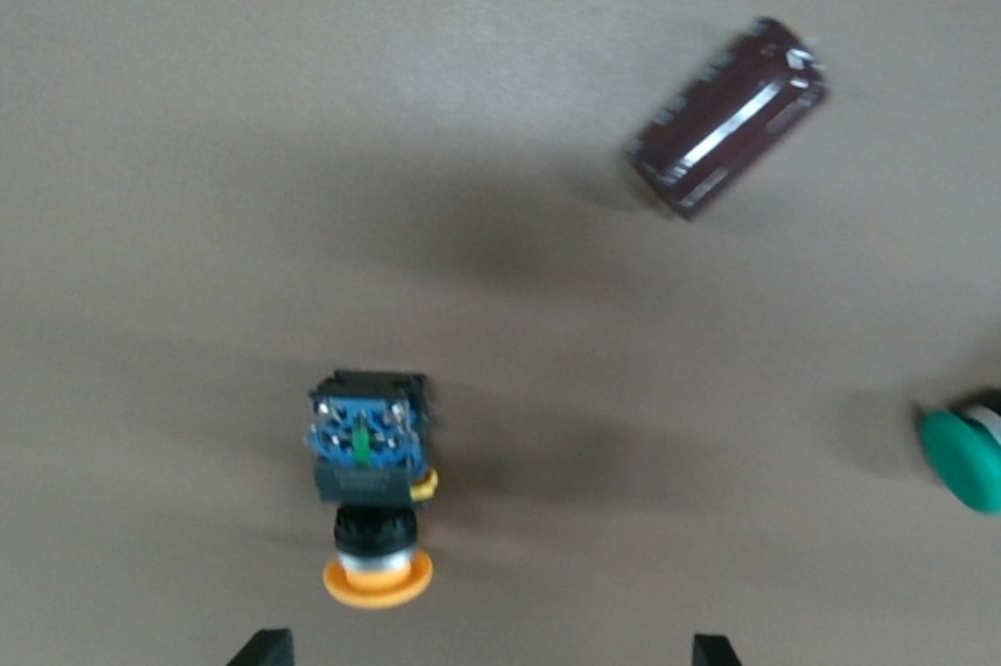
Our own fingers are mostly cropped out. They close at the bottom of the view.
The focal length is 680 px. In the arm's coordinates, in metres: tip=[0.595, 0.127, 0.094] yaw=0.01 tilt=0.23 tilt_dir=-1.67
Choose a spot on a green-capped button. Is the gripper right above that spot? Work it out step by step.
Green-capped button: pixel (984, 458)
Where the gripper would land: (517, 474)
Offset right in the picture ≈ 0.154 m
Offset up in the picture ≈ 0.018 m
Picture right, in the arm's axes = (cos(yaw), sin(yaw)) = (cos(0.01), sin(0.01)) = (1.000, 0.010)
Picture up, in the arm's axes = (-sin(yaw), cos(yaw)) = (-0.010, 1.000)
Move = offset right × picture right + offset up × picture up = 0.154 × (1.000, 0.010) + 0.018 × (-0.010, 1.000) = (0.154, 0.020) m
Target = tip + move = (0.595, 0.127) + (0.154, 0.020) = (0.749, 0.147) m
Length of the move = √(0.154² + 0.020²) = 0.155 m
Lined up (within 0.02 m)? 0.155 ≥ 0.02, so no
